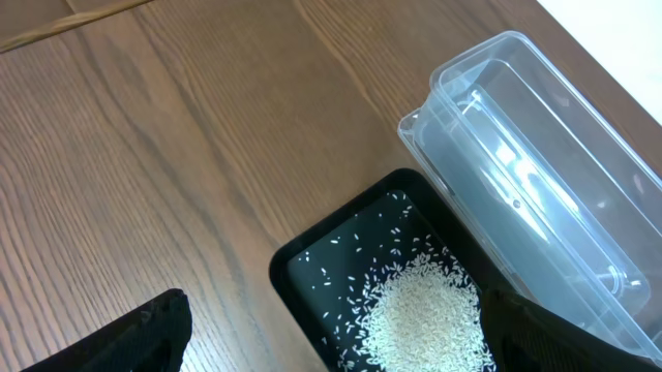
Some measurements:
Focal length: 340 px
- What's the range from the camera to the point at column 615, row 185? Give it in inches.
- I'd estimate 13.6 inches.
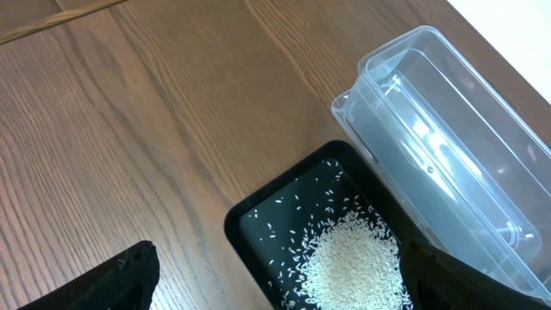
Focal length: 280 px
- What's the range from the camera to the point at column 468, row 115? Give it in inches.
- I'd estimate 14.6 inches.
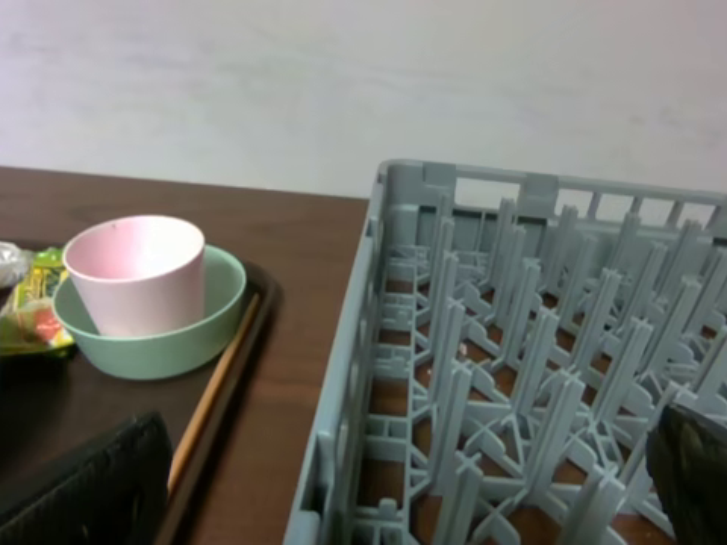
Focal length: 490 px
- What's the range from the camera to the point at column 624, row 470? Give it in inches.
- I'd estimate 10.2 inches.
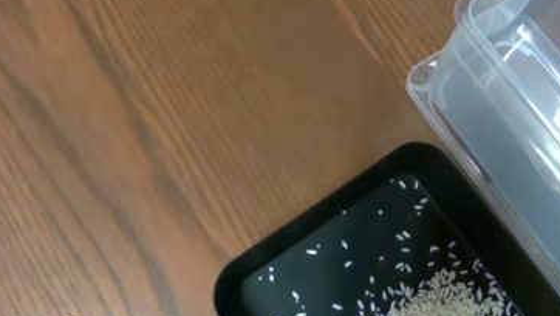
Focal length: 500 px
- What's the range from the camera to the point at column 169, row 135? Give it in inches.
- I'd estimate 14.9 inches.
